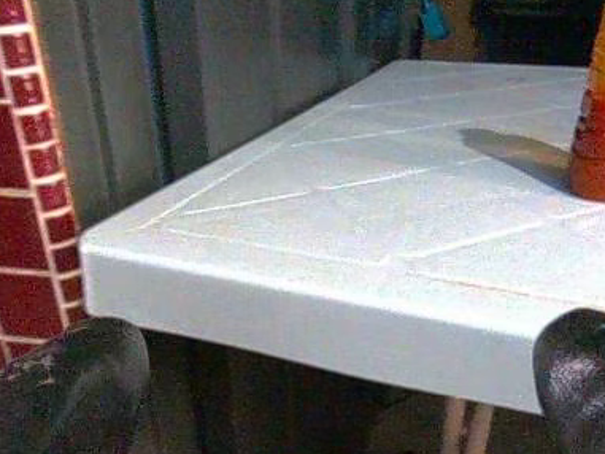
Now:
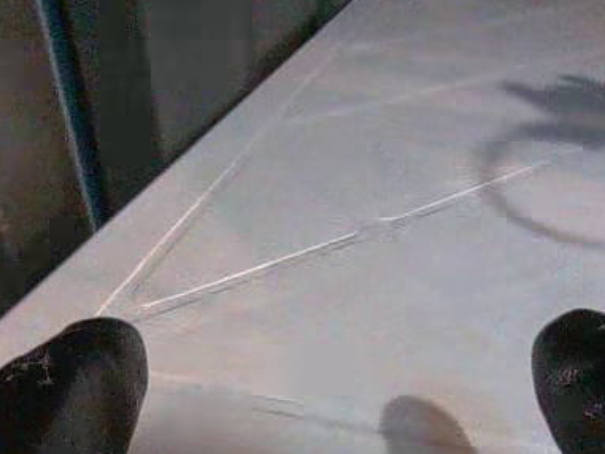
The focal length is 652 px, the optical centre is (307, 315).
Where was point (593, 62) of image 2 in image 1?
[516, 119]
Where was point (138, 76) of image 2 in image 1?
[199, 110]
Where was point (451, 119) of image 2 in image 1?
[395, 146]
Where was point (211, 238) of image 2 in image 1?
[228, 191]
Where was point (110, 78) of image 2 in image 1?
[183, 110]
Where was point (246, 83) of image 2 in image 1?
[273, 125]
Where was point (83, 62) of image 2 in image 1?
[168, 100]
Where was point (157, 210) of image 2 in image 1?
[202, 179]
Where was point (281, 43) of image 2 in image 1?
[303, 102]
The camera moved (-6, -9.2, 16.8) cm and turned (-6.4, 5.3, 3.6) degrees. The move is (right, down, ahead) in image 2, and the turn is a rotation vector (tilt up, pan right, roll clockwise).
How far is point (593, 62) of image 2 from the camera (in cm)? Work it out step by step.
Same point in image 1: (516, 119)
Lens distortion: small
With the camera's turn undone = (516, 119) rotated by (6.4, -5.3, -3.6) degrees = (443, 31)
Disparity in x = 443 - 593 = -150 px
Pixels from centre = 443 - 307 = 136 px
Depth = (focal length · move right - pixels from centre · move ahead) / disparity = (652 · (-6) - 136 · 16.8) / (-150) = (-3912 - 2284.8) / (-150) = -6196.8 / (-150) = 41.3 cm
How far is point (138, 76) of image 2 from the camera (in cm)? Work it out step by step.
Same point in image 1: (199, 110)
Lens distortion: small
With the camera's turn undone = (199, 110) rotated by (6.4, -5.3, -3.6) degrees = (114, 31)
Disparity in y = 31 - 76 = -45 px
Pixels from centre = 31 - 315 = -284 px
Depth = (focal length · move down - pixels from centre · move ahead) / disparity = (652 · (-9.2) - (-284) · 16.8) / (-45) = (-5998.4 - (-4771.2)) / (-45) = -1227.2 / (-45) = 27.3 cm
